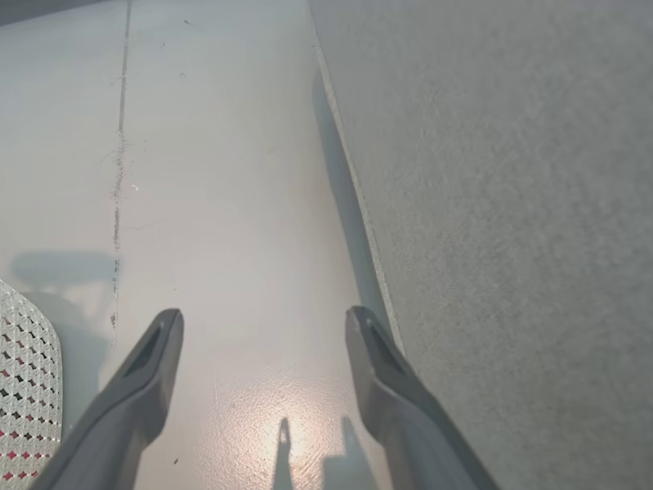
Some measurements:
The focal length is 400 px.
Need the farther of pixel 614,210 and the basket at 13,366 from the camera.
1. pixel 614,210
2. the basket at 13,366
2
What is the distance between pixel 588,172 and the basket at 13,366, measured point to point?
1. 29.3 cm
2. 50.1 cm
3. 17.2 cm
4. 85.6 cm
1
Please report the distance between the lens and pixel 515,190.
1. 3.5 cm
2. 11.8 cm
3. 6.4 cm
2
